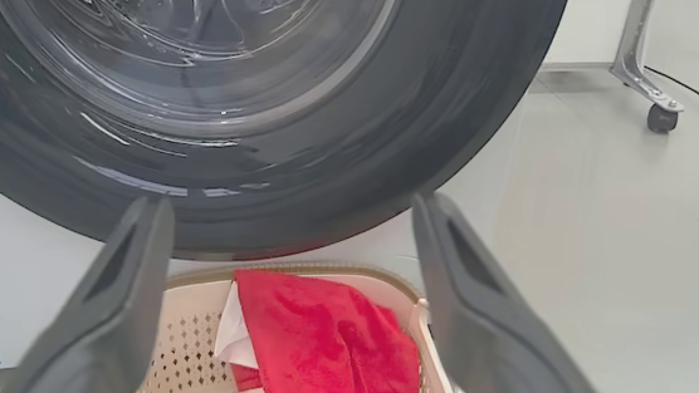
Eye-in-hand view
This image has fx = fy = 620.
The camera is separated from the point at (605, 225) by 37.2 inches.
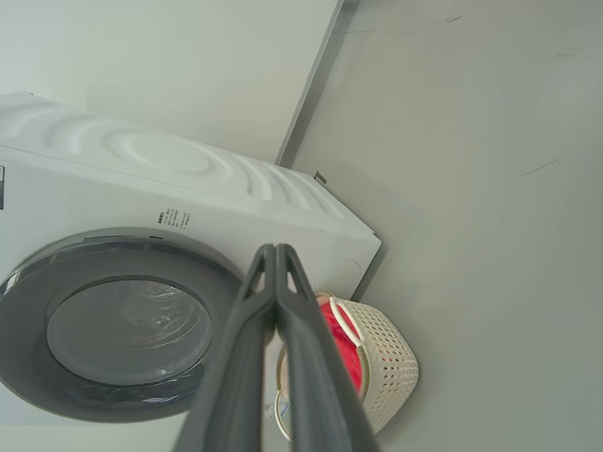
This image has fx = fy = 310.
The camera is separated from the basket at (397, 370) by 18.9 inches.
